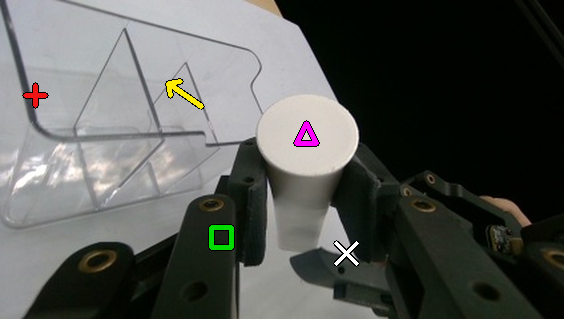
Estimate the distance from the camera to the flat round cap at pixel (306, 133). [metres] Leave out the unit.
0.094

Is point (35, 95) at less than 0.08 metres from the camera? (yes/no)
no

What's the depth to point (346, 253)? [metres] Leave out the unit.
0.350

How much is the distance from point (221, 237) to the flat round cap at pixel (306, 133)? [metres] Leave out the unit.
0.046

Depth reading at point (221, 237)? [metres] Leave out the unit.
0.062

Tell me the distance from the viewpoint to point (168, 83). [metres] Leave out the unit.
0.183

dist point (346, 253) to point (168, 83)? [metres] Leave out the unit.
0.277

